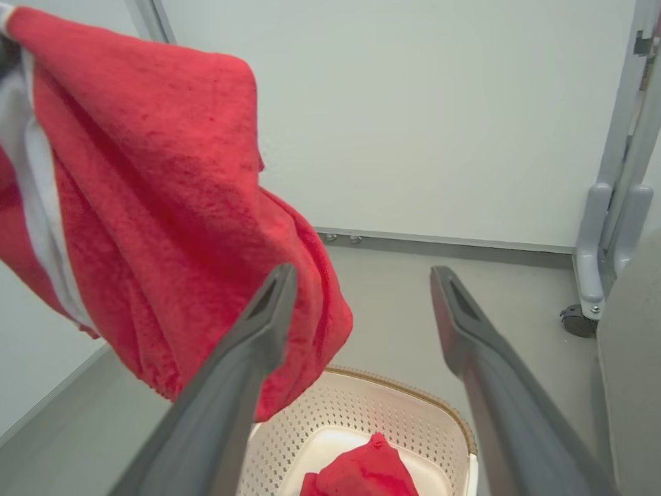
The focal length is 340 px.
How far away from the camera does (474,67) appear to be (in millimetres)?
614

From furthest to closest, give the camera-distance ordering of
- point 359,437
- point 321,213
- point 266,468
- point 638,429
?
point 321,213, point 359,437, point 266,468, point 638,429

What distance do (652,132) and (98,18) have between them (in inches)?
42.32

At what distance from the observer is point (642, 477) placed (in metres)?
0.292

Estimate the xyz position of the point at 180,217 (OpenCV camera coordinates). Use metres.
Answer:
(-0.066, -0.014, 0.152)

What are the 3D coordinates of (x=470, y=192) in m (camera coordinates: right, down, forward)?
(0.324, -0.128, 0.756)

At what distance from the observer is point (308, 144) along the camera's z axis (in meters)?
0.868

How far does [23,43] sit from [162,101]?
5.3 centimetres

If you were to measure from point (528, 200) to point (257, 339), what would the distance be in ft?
2.569

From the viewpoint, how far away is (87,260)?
0.522ft

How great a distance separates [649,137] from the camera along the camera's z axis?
551 mm

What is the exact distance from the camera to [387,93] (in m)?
0.710

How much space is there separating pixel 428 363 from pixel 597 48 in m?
0.630

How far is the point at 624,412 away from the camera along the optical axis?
0.357 metres

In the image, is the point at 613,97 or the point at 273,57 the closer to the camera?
the point at 613,97

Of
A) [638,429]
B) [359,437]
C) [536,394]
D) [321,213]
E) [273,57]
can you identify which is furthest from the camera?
[321,213]

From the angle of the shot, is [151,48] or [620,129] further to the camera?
[620,129]

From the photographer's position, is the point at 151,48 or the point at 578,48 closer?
the point at 151,48

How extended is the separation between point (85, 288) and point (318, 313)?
0.381 ft

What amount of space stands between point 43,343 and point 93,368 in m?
0.208

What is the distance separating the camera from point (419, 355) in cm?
67.4

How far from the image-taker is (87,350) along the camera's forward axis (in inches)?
29.49

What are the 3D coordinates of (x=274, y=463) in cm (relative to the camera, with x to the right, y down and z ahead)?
(-8.5, 32.9, 51.4)
